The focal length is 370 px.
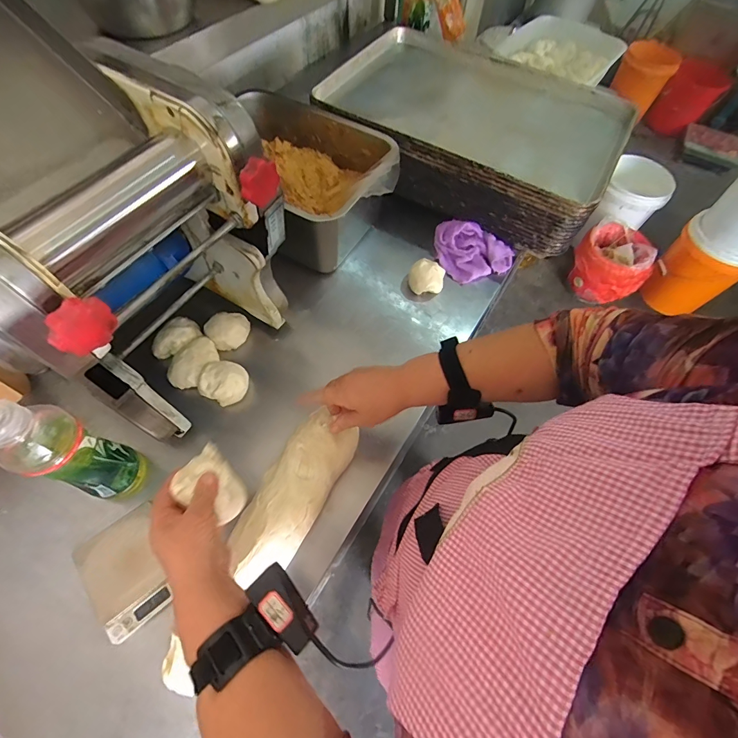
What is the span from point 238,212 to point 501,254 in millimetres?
538

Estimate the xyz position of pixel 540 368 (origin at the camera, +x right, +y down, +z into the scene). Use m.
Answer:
(0.171, -0.001, 0.374)

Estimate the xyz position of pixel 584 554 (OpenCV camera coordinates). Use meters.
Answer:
(0.122, 0.105, 0.212)

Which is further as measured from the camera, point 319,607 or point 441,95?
point 319,607

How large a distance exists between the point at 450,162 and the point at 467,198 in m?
0.077

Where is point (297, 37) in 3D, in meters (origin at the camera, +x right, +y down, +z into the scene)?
(-0.194, -0.897, 1.013)

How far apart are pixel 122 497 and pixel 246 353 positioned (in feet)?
0.919

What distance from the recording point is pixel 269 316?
609mm

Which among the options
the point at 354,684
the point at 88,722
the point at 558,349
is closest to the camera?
the point at 558,349

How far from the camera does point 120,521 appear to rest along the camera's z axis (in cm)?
48.8

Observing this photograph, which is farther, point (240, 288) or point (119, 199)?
point (240, 288)

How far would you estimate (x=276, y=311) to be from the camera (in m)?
0.603

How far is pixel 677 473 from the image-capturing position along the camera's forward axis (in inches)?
8.09

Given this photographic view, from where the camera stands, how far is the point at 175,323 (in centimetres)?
59.9

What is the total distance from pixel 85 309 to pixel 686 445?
1.334 feet

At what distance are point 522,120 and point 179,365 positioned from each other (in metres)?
0.908

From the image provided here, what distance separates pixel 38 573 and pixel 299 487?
341 millimetres

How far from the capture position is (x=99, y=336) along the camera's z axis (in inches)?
11.56

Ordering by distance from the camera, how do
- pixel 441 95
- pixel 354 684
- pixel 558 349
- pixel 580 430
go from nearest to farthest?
pixel 580 430
pixel 558 349
pixel 441 95
pixel 354 684

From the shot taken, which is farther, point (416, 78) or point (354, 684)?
point (354, 684)

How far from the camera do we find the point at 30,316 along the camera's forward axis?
0.910 ft

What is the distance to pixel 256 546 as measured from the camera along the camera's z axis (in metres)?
0.437

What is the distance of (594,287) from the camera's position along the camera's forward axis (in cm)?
172.5
